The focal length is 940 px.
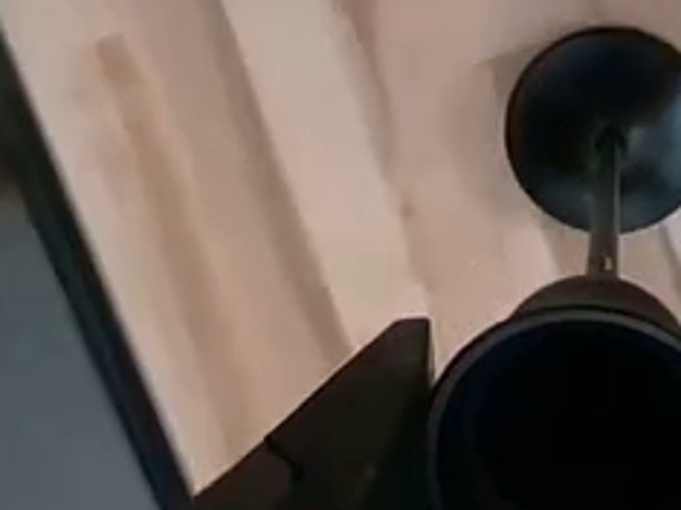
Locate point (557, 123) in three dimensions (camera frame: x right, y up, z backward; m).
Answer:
(0.071, 0.043, -0.296)

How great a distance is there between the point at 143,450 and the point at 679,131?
270 millimetres

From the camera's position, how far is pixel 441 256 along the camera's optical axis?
349mm

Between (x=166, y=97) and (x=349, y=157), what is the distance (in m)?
0.077

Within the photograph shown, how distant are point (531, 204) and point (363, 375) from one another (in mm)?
250

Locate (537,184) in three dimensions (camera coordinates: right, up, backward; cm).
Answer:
(6.6, 2.4, -30.6)

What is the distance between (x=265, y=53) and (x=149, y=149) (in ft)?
0.214

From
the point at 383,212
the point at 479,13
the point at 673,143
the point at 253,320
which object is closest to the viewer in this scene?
the point at 673,143

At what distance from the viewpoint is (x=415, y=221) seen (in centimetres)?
34.9

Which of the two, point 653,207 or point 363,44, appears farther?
point 363,44

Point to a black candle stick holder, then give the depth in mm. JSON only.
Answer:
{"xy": [610, 123], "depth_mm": 291}

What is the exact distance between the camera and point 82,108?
388 mm

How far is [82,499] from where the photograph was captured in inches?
66.07

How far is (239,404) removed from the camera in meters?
0.405

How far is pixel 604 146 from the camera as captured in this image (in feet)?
0.928

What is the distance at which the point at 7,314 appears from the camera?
5.235 ft

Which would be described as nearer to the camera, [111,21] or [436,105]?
[436,105]

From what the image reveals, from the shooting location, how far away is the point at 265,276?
14.98 inches
